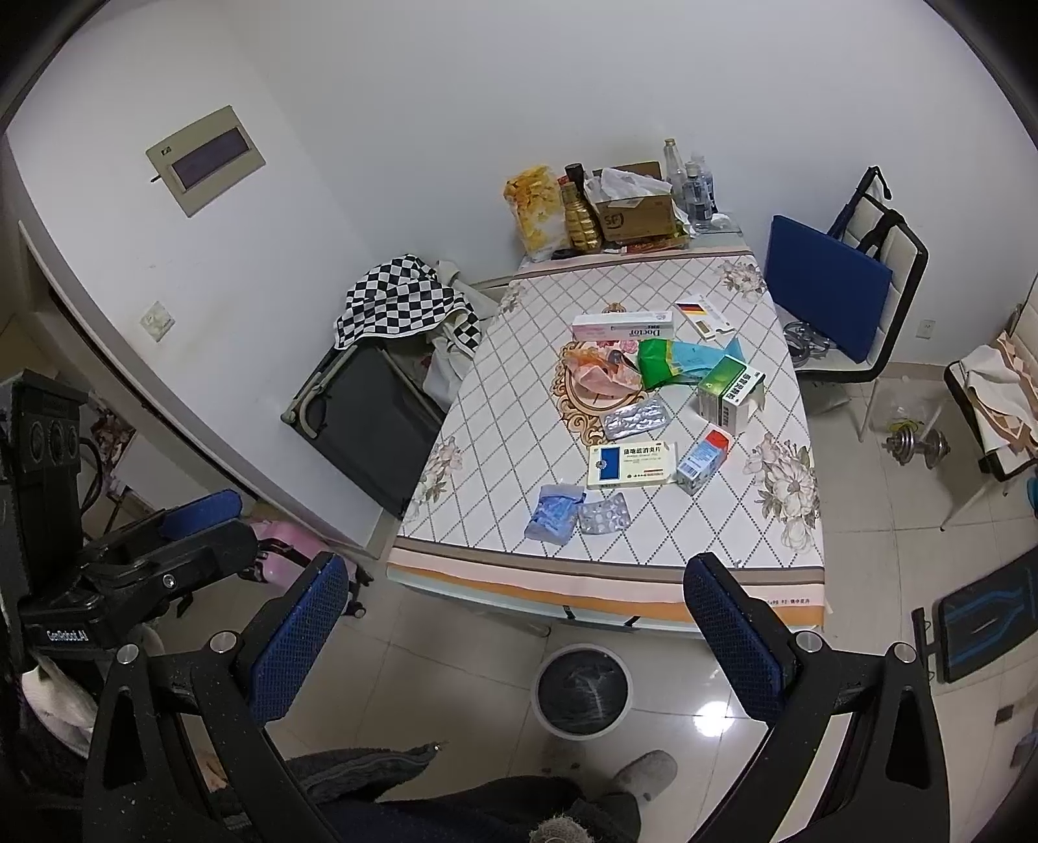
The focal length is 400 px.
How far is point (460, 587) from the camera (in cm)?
57.1
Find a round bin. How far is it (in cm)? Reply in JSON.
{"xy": [582, 690], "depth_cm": 94.1}
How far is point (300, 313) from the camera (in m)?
1.174
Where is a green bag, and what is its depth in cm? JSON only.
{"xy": [675, 360], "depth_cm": 64.0}
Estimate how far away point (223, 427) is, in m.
0.959
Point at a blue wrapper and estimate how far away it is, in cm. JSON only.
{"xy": [554, 511], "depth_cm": 56.7}
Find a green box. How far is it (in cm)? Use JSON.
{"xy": [729, 387], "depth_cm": 51.8}
